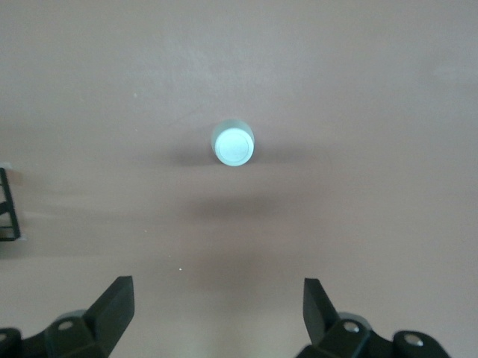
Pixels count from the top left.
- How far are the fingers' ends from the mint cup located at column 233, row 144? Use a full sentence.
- From the fingertips, the distance to the mint cup located at column 233, row 144 comes to 27.7 cm.
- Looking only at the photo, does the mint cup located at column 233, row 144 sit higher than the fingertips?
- Yes.
